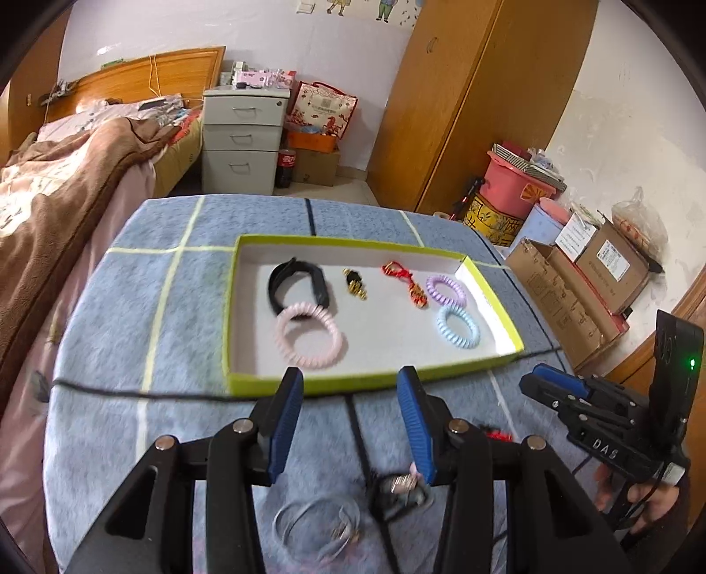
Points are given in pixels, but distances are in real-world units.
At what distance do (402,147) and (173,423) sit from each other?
1.434 metres

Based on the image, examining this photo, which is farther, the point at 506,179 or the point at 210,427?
the point at 506,179

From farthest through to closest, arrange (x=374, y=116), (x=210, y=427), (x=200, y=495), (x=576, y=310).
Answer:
1. (x=374, y=116)
2. (x=576, y=310)
3. (x=210, y=427)
4. (x=200, y=495)

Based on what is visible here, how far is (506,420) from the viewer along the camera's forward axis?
0.702ft

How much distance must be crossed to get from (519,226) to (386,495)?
1.220 meters

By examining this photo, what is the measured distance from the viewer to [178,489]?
51mm

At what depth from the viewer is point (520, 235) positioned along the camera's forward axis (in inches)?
36.61

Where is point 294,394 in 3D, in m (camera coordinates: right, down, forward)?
(-0.021, 0.036, 0.101)

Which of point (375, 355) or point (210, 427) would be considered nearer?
point (210, 427)

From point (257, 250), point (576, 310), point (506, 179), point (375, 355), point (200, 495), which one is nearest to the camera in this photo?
point (200, 495)

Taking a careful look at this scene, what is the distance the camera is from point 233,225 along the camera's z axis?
0.984 ft

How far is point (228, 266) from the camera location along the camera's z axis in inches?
10.03

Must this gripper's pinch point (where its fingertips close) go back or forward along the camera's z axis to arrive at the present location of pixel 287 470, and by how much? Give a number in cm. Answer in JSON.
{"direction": "forward", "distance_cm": 2.0}

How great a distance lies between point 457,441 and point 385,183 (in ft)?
5.065

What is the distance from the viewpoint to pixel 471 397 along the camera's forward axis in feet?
0.736

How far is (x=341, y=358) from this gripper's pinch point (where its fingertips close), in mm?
89

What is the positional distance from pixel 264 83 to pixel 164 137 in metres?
0.648

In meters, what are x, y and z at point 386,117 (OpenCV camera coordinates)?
(0.229, -1.146, 1.375)

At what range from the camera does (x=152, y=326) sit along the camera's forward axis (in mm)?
186

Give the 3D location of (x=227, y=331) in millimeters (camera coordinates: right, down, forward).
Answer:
(-84, 19, 173)

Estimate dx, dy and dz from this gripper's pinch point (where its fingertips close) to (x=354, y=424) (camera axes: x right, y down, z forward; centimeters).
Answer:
(0.4, 5.3, 5.4)

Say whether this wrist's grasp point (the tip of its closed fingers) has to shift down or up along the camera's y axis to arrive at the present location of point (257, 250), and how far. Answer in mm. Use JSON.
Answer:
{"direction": "up", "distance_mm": 88}

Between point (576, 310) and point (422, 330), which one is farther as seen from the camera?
point (576, 310)

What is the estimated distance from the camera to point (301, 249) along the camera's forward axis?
271mm

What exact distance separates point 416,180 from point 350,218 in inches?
35.11

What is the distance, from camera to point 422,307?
28.4 cm

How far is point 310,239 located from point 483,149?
104.7cm
